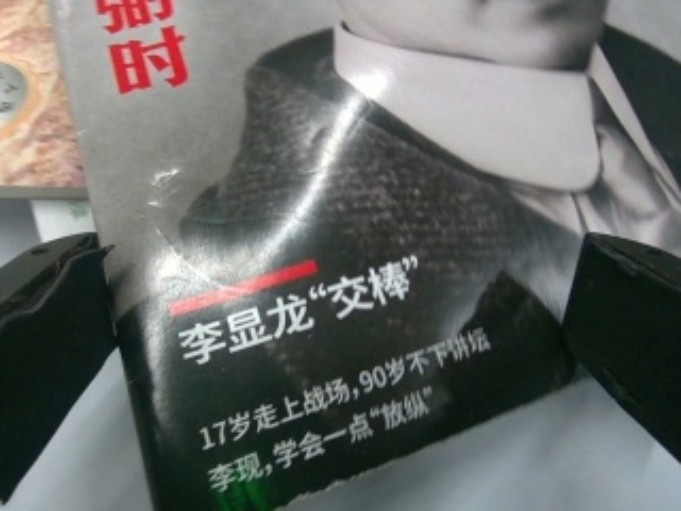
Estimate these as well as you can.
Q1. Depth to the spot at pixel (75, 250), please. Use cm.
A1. Looking through the camera, the spot at pixel (75, 250) is about 7.4 cm away.

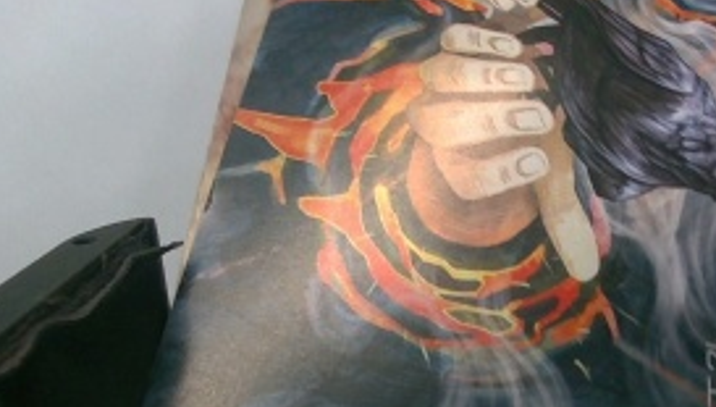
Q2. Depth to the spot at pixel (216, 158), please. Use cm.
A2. Looking through the camera, the spot at pixel (216, 158) is about 9.9 cm away.

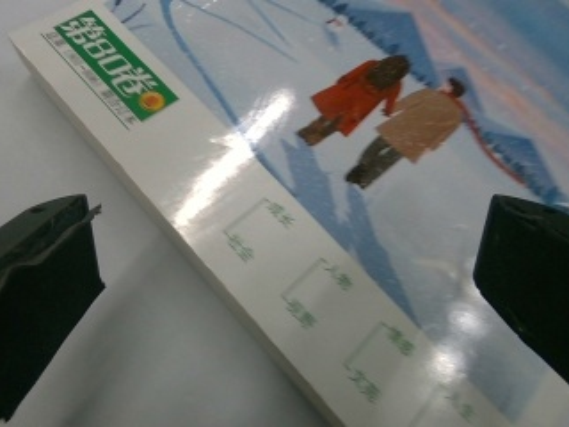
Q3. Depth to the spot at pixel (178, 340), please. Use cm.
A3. Looking through the camera, the spot at pixel (178, 340) is about 11.3 cm away.

